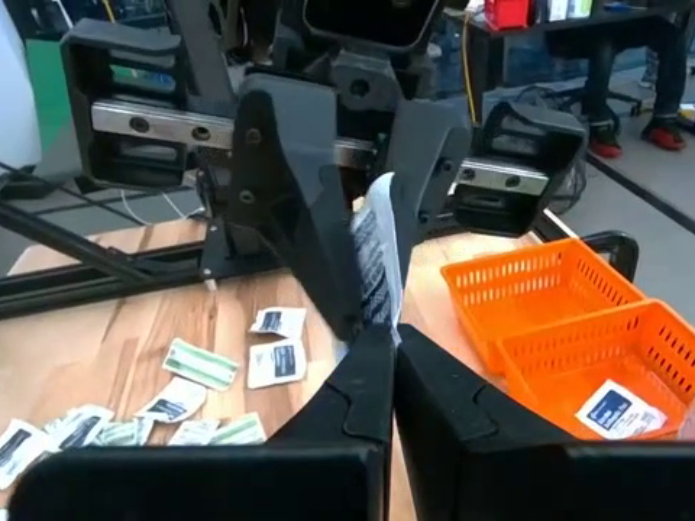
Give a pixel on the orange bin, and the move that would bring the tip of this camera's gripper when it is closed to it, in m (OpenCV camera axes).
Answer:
(575,326), offset (0.180, 0.037, 0.281)

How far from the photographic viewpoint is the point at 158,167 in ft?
0.58

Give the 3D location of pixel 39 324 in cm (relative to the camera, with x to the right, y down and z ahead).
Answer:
(-37.2, 7.8, 56.4)

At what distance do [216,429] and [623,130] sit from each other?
3.22m

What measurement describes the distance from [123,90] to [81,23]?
0.071ft

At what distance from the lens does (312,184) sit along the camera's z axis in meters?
0.14

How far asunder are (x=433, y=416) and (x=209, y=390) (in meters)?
0.42

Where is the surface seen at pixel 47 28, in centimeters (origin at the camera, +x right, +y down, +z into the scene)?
(-187.1, -144.7, 289.7)

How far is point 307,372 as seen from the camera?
1.492 ft

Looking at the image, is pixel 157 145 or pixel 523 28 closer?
pixel 157 145

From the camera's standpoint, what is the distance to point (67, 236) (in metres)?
0.54

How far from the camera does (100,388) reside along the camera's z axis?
1.536 feet

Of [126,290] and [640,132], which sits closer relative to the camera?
[126,290]

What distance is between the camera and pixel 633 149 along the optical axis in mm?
2659

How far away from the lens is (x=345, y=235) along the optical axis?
0.422 feet

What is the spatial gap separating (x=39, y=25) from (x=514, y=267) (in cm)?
351.1

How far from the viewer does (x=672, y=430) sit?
12.71 inches

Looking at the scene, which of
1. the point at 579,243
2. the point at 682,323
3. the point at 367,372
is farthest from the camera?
the point at 579,243
